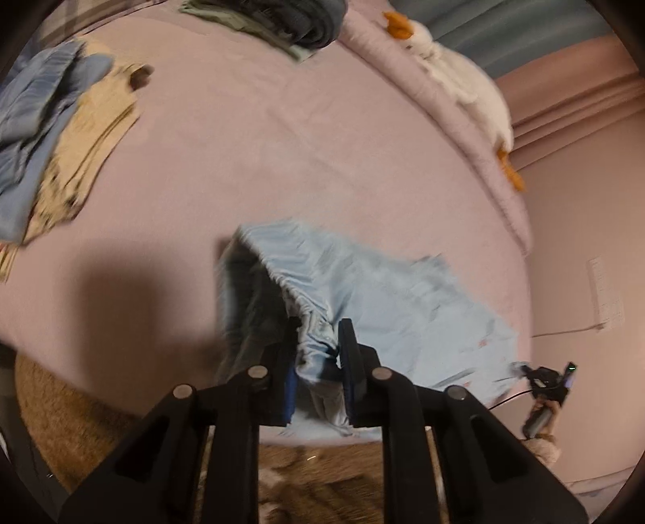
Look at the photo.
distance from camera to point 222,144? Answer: 18.2 centimeters
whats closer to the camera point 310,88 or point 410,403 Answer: Point 410,403
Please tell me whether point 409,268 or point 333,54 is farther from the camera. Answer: Point 333,54
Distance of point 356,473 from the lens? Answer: 21.7 centimeters
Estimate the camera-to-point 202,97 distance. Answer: 17.7 centimeters
